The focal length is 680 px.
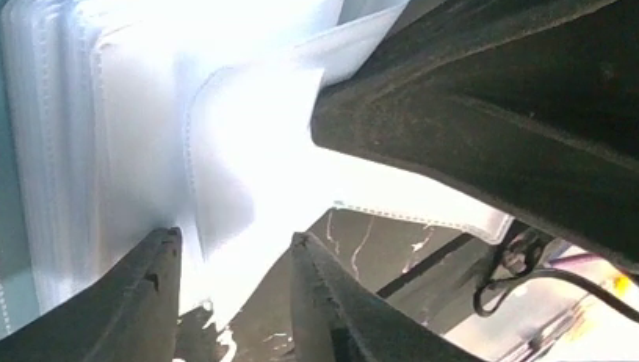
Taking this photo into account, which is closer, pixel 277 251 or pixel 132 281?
pixel 132 281

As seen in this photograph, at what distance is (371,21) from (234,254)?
0.212 feet

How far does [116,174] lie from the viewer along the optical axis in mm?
120

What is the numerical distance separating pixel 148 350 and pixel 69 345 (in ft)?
0.081

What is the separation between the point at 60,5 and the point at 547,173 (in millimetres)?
101

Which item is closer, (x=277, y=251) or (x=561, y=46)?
(x=561, y=46)

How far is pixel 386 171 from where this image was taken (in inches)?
7.32

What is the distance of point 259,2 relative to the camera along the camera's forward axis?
11.8 centimetres

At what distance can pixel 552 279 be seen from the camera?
1.758 feet

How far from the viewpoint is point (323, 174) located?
175 mm

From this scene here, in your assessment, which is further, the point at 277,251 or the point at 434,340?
the point at 277,251

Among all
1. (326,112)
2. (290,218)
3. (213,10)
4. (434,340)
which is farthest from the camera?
(290,218)

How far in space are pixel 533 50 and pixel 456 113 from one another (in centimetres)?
2.1

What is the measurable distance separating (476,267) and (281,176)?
0.276m

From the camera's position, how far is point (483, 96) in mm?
140

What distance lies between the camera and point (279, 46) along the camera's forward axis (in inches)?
5.14

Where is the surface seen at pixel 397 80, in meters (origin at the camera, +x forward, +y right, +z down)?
(0.142, 0.016, -0.021)

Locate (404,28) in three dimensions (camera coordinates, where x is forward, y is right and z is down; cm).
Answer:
(14.7, 1.8, -3.2)

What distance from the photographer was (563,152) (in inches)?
5.48

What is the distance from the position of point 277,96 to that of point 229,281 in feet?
0.178

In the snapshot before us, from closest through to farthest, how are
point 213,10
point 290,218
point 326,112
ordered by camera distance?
1. point 213,10
2. point 326,112
3. point 290,218

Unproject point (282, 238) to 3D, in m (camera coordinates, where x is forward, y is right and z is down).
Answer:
(0.178, -0.010, 0.015)

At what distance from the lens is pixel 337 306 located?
0.097 m
